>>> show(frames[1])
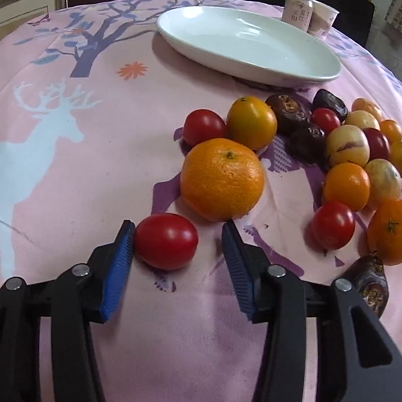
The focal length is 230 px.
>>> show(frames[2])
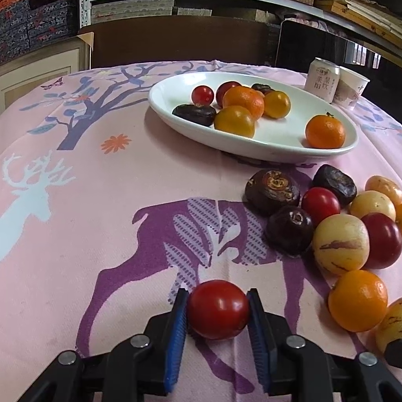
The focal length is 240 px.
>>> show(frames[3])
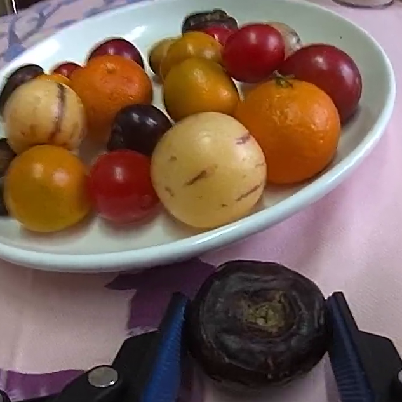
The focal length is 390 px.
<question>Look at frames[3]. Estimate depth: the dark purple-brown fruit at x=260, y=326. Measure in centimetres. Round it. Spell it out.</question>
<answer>eleven centimetres</answer>
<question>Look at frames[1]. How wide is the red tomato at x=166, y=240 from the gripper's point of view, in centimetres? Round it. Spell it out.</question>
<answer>three centimetres</answer>
